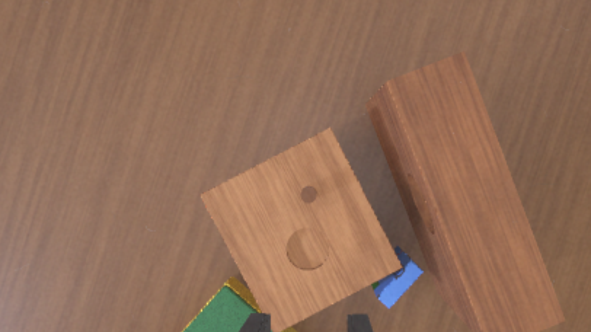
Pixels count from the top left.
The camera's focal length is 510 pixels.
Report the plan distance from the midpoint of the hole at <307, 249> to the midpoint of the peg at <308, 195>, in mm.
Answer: 36 millimeters
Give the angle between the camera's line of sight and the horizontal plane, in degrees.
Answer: 88 deg
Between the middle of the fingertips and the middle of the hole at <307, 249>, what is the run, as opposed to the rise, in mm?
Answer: 3 millimeters
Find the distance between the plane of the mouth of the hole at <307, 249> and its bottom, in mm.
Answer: 5 millimeters
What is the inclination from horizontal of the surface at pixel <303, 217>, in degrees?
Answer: 0 deg
